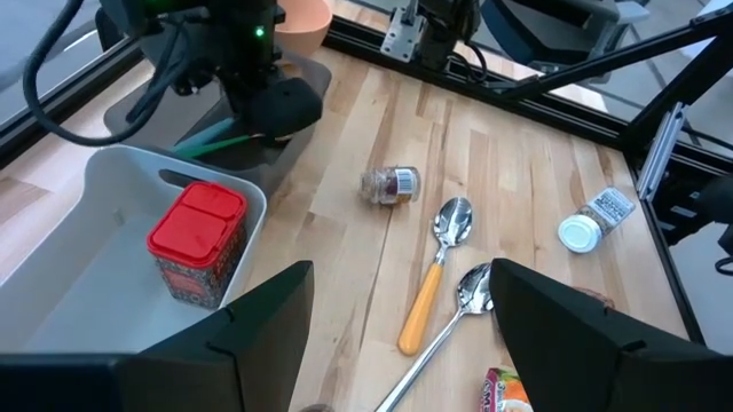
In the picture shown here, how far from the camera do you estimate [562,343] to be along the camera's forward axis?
7.3 centimetres

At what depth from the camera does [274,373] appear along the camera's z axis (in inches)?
2.97

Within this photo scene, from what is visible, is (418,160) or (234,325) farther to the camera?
(418,160)

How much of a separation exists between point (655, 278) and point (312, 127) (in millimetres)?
474

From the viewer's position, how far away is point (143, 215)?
337mm

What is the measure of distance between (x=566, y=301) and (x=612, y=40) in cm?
189.6

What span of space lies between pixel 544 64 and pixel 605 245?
1.342m

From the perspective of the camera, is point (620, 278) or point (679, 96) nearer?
point (620, 278)

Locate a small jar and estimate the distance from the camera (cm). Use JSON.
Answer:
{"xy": [388, 182], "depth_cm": 40.1}

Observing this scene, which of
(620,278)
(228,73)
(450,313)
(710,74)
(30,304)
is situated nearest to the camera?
(30,304)

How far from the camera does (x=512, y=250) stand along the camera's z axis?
43.2 centimetres

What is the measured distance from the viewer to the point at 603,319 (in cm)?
6.9

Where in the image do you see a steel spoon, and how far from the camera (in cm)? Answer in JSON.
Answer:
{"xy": [463, 298], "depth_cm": 36.2}

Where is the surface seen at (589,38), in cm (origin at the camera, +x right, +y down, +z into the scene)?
(94.4, -73.7, 157.8)

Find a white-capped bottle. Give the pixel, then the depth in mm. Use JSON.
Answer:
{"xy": [593, 223], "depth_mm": 432}

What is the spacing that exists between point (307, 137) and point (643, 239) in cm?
47.2

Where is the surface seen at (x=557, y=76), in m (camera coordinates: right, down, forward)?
(0.287, -0.205, 0.564)

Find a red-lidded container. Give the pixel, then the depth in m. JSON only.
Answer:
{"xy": [197, 239], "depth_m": 0.251}

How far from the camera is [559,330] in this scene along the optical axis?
74 mm

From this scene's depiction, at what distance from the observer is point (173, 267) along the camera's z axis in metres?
0.254

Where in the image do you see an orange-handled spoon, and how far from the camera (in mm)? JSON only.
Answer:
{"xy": [430, 291], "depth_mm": 361}

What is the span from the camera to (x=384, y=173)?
0.404 metres
